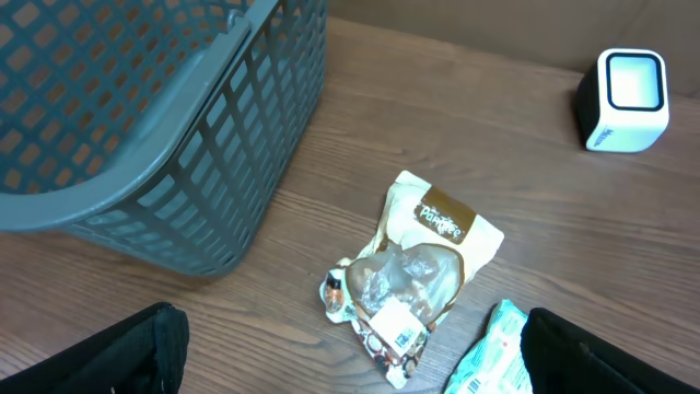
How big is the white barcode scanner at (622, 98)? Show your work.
True size ~ 14.0 cm
Opposite edges: (622, 48), (622, 151)
Apparent size = 151 - 48 = 103 px
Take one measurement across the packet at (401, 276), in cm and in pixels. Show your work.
True size ~ 20.8 cm
Opposite edges: (359, 339), (454, 200)
Apparent size = sqrt((454 - 359)**2 + (339 - 200)**2) = 168 px
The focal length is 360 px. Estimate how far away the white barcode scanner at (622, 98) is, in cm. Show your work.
Distance from the camera = focal length * true size / apparent size = 360 * 14.0 / 103 = 48.9 cm
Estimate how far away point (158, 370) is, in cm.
8.6
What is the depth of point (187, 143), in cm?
22.7
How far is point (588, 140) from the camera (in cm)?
50.2
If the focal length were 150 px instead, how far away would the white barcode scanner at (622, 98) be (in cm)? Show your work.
Distance from the camera = focal length * true size / apparent size = 150 * 14.0 / 103 = 20.4 cm
